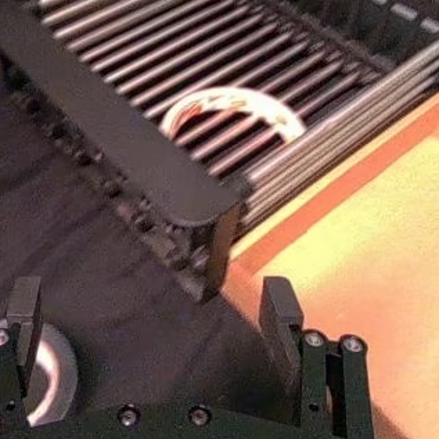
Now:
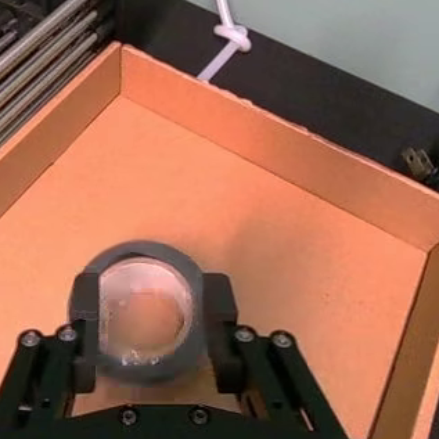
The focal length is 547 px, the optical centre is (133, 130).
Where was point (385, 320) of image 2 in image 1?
out of view
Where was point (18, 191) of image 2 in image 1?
[348, 193]
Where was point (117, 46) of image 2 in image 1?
out of view
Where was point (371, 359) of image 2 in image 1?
out of view
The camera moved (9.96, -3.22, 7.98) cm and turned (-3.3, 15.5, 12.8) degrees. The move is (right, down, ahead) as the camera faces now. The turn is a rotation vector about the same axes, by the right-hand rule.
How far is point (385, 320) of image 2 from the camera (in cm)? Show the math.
In image 1: out of view, so can't triangulate
Depth by eye ≈ 24.6 cm
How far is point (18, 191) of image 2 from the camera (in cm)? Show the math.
In image 1: (348, 193)
Lens distortion: small
Without the rotation = (348, 193) rotated by (3.3, -15.5, -12.8) degrees = (195, 128)
Shift in x = 195 - 18 = 177 px
Pixels from centre = 195 - 133 = 62 px
Depth = (focal length × move right - pixels from centre × move ahead) / shift = (547 × 9.96 - 62 × 7.98) / 177 = (5448.12 - 494.76) / 177 = 4953.36 / 177 = 28.0 cm
